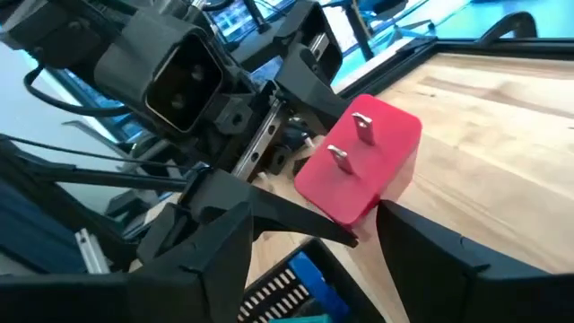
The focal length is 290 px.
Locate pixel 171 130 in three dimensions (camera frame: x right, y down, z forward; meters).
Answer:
(-0.063, -0.016, 0.151)

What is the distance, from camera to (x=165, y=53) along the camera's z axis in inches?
5.06

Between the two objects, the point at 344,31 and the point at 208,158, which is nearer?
the point at 208,158

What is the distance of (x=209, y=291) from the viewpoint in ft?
0.21

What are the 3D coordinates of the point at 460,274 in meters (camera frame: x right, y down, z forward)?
(0.036, 0.024, 0.062)

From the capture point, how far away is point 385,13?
2.58 m

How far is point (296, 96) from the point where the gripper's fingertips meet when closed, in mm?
68

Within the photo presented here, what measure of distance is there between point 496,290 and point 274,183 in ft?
1.46

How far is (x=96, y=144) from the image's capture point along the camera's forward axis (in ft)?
5.65

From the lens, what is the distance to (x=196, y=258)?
0.209ft

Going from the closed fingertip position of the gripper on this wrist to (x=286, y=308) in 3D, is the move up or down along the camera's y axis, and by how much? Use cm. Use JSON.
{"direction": "down", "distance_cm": 12.3}

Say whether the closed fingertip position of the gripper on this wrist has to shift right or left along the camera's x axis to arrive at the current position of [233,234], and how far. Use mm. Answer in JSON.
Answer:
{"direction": "left", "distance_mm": 27}

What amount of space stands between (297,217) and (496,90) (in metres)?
0.39

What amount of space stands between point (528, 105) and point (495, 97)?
0.05 m

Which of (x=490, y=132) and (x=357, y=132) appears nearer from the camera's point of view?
(x=357, y=132)

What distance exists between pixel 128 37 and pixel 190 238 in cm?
10.6

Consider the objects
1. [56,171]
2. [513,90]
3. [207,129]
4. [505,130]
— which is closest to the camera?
[207,129]

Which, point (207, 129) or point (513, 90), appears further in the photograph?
point (513, 90)

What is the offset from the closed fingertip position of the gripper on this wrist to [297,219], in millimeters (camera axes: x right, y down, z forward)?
(-9, 8, 24)

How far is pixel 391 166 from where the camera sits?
95 mm

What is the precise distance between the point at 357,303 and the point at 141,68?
0.20 metres

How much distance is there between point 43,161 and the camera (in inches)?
17.74

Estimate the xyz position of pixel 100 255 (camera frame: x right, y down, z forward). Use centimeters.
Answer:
(-33.1, 16.1, 49.4)

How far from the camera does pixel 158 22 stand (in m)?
0.13

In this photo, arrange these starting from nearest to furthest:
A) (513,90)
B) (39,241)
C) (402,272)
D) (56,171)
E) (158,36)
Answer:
(402,272) < (158,36) < (513,90) < (56,171) < (39,241)

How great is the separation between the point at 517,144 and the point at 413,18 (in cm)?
343.3

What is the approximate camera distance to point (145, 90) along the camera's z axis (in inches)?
5.01
